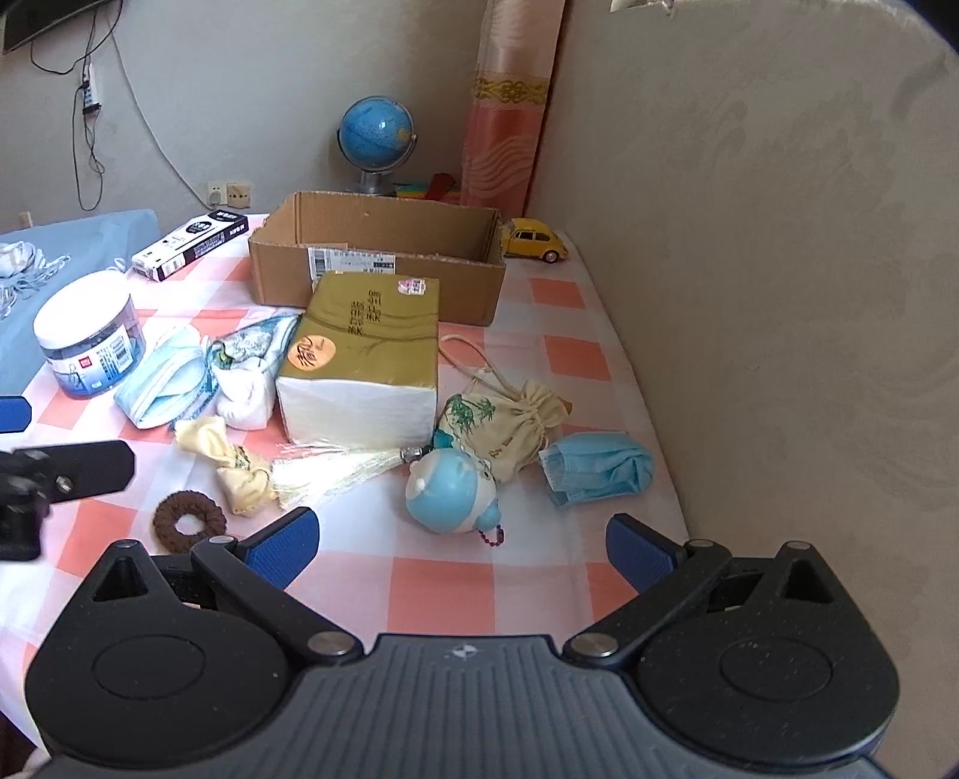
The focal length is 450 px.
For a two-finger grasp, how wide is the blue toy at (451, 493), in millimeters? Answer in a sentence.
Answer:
I'd say 48 mm.
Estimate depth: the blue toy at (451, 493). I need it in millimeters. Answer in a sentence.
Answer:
Its depth is about 227 mm.
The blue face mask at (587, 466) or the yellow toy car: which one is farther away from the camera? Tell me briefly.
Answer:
Probably the yellow toy car.
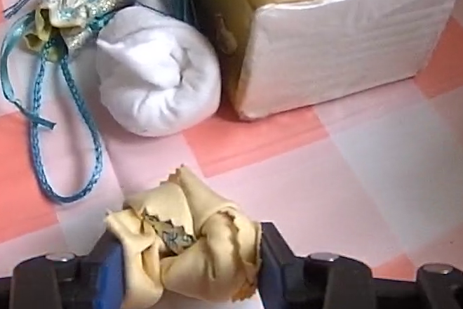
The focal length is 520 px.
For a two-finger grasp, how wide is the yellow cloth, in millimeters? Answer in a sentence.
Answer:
I'd say 36 mm.
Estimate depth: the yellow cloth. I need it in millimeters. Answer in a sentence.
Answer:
Its depth is about 134 mm.
